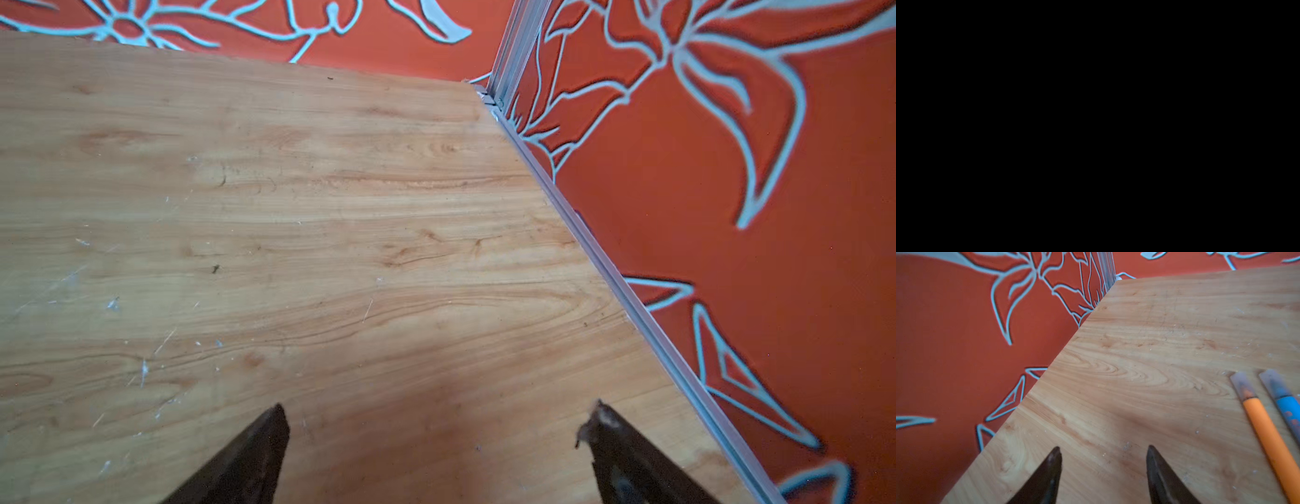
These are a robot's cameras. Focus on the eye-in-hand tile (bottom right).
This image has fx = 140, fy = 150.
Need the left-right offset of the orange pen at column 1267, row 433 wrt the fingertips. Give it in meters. 0.168 m right
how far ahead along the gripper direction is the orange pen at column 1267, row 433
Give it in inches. 1.5 in
